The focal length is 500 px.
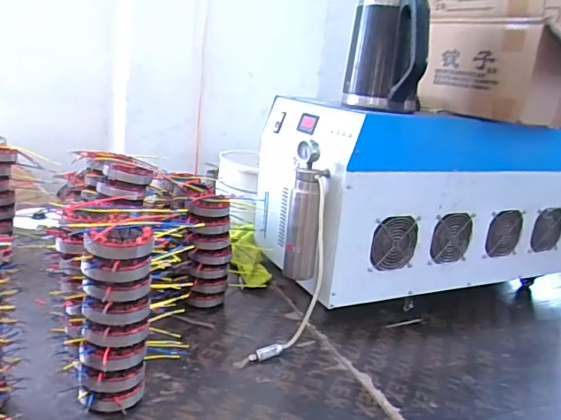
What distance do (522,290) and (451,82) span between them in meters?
0.62

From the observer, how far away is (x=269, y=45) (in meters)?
1.61

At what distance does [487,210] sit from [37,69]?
1634 mm

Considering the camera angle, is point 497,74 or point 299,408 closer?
point 299,408

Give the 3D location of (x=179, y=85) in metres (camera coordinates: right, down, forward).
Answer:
(-0.322, -0.400, 1.611)

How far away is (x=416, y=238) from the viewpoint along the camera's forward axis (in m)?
1.03

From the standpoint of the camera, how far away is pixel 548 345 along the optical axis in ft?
3.27

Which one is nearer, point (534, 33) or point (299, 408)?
point (299, 408)

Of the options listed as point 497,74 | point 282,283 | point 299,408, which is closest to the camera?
point 299,408

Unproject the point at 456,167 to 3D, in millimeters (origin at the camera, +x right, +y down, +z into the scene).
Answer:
(381, -93, 1085)

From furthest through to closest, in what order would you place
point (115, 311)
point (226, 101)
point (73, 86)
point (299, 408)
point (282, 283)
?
point (73, 86) > point (226, 101) > point (282, 283) > point (299, 408) > point (115, 311)

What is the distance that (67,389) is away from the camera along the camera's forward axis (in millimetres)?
723

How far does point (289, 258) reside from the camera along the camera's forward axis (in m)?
0.97

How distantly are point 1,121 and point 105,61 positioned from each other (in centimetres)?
43.8

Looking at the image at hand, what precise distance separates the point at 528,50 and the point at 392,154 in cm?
30.9

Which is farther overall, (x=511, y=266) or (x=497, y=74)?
(x=511, y=266)

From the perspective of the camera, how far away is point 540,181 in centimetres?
113.4

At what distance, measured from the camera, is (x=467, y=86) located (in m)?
1.03

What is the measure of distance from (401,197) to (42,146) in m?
1.49

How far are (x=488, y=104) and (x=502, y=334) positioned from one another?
495 millimetres

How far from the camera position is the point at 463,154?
108.6 cm

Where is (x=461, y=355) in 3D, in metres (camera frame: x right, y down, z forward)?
(0.350, 0.281, 0.968)

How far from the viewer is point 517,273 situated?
1200 mm
